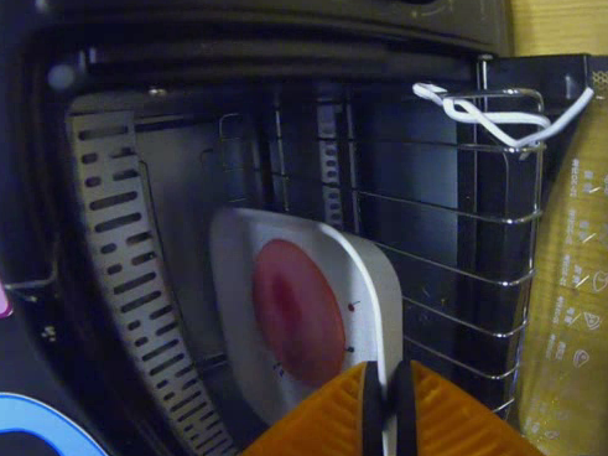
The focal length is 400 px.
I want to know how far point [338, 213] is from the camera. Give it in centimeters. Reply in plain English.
Along the camera's viewing axis, point [338, 213] is 20.6 centimeters out.
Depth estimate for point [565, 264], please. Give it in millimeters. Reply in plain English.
Measured from the camera, point [565, 264] is 137 millimeters away.
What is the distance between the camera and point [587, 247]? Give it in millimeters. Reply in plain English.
Looking through the camera, point [587, 247] is about 129 millimeters away.
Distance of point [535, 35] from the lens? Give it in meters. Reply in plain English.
The estimated depth of point [535, 35] from the camera is 0.124 meters.
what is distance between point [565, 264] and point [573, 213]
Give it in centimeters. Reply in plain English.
The straight-line distance between point [565, 264] and point [573, 213] is 2.5 centimeters.
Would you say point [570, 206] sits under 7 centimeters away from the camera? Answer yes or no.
no
